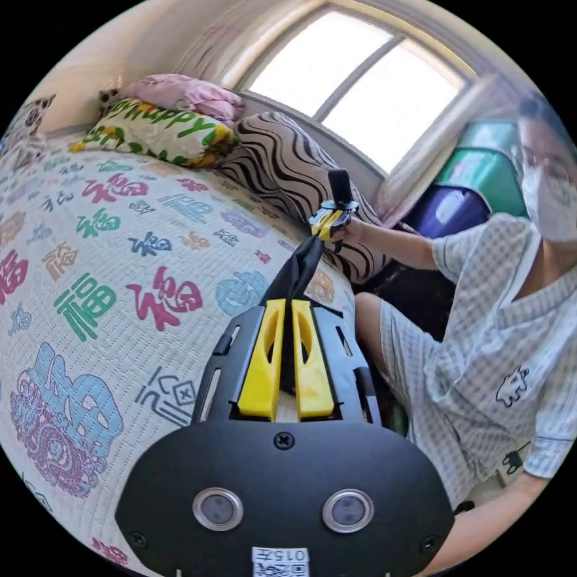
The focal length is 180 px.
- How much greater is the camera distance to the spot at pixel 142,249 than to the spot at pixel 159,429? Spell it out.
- Six inches.
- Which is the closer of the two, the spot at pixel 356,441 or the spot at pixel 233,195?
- The spot at pixel 356,441.
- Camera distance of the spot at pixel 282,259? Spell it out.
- Twenty-six inches.
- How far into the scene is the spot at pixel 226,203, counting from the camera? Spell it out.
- Twenty-eight inches.
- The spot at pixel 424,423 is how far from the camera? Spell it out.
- Thirteen inches.
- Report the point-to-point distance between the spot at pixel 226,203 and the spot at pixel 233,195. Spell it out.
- Six inches.
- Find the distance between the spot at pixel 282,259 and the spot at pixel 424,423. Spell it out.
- Twenty-seven inches.
